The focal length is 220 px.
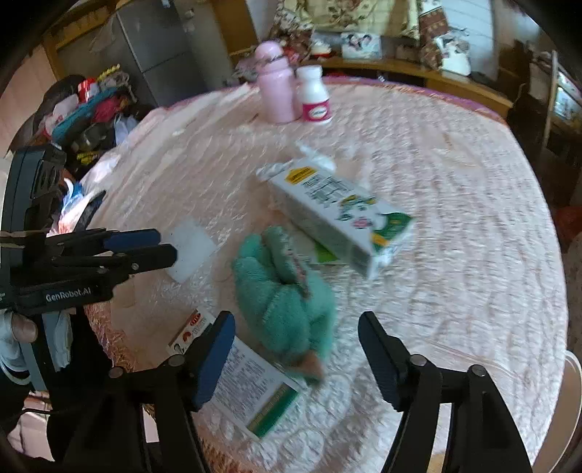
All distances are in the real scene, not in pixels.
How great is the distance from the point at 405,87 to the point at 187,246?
66.5 centimetres

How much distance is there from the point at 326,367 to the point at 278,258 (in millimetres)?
86

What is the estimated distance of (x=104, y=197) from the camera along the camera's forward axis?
1.385ft

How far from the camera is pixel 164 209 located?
0.978 feet

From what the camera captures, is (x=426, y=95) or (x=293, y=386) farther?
(x=426, y=95)

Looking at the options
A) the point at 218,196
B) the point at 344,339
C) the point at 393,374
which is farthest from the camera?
the point at 218,196

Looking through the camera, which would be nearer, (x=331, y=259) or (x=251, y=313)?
(x=251, y=313)

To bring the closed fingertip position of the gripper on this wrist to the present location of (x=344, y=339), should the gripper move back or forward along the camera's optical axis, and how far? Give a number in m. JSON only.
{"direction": "forward", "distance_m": 0.028}

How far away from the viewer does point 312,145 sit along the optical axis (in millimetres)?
303

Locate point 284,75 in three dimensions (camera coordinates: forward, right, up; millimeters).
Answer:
(290, -14, 311)

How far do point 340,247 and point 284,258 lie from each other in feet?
0.127

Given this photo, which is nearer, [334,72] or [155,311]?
[155,311]

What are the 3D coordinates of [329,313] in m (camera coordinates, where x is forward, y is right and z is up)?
(0.136, 0.023, -0.034)

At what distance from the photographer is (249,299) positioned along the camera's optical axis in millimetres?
144

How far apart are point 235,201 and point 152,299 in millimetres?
154

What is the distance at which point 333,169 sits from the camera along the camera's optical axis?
0.800ft

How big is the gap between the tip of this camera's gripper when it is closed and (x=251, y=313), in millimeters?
29

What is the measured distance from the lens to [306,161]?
0.190m

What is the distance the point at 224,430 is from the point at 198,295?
0.420ft

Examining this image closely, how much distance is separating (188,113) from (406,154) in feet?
2.234

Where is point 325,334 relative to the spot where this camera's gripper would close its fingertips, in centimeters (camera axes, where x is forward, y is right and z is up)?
(0.4, 1.9, -1.1)

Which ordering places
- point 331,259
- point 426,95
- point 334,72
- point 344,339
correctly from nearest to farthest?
point 344,339 < point 331,259 < point 426,95 < point 334,72

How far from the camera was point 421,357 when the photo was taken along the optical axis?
0.233ft

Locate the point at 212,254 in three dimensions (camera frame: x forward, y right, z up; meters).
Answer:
(0.227, -0.085, 0.004)

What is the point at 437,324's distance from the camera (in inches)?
5.71

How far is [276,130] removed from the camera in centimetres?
35.6

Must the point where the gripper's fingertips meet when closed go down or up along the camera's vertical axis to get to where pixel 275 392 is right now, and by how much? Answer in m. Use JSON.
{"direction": "down", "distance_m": 0.047}
